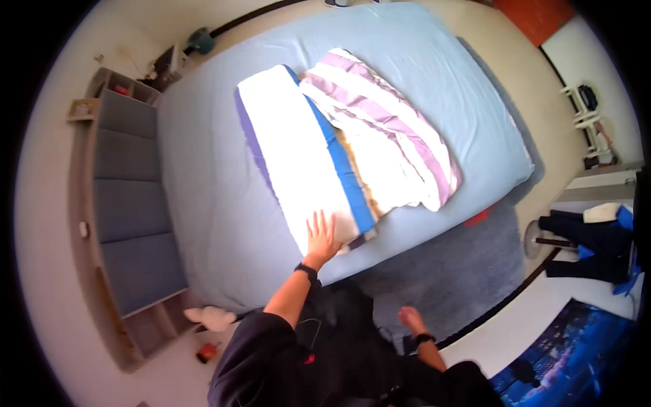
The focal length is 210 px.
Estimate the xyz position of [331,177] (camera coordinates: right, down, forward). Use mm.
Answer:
(-3, -138, 701)

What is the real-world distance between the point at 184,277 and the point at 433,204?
1132 mm

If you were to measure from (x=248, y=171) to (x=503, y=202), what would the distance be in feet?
5.376

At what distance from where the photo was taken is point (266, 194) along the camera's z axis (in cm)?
83.7

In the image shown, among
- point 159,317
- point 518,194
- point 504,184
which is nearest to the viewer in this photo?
point 159,317

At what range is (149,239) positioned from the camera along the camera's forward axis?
78.3 centimetres

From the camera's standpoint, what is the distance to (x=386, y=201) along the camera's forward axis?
0.793m

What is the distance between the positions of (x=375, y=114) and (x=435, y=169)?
0.317 meters

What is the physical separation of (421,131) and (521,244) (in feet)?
4.723

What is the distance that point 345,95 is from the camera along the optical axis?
0.708 metres

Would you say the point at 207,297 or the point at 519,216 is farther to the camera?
the point at 519,216

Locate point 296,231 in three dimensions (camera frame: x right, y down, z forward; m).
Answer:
(-0.121, 0.045, 0.699)

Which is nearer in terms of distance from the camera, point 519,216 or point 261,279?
point 261,279

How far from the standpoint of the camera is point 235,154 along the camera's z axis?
823mm

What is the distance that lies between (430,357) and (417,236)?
1.698 ft

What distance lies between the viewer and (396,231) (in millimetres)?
812

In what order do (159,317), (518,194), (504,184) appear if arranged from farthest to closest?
(518,194), (504,184), (159,317)

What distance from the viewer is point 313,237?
2.040ft

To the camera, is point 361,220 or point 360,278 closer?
point 361,220

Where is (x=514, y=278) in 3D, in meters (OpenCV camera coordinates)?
(1.539, 0.507, 1.201)

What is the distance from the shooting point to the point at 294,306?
42.1cm

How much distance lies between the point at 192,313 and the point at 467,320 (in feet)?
5.854

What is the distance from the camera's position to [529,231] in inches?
47.99
